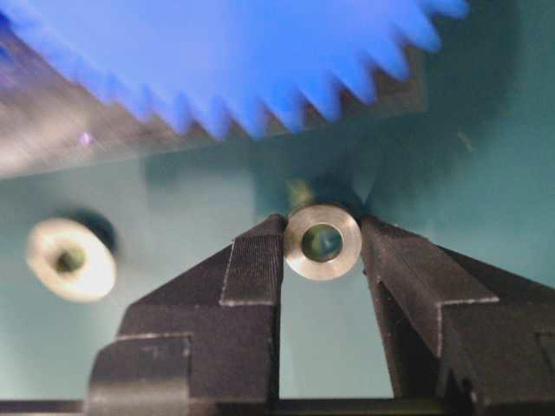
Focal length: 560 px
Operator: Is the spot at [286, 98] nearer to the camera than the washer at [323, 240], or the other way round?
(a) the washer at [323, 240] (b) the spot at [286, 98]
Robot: b
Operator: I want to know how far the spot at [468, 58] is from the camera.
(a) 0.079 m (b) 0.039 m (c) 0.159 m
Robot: c
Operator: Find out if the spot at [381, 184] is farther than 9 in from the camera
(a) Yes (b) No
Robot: b
